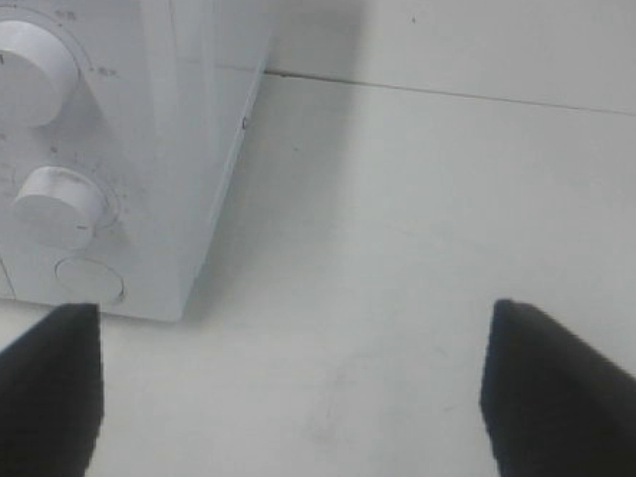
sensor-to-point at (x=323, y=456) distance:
376 mm.
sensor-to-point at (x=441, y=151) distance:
533 mm.
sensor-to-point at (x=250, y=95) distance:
514 mm.
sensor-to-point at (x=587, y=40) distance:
635 mm.
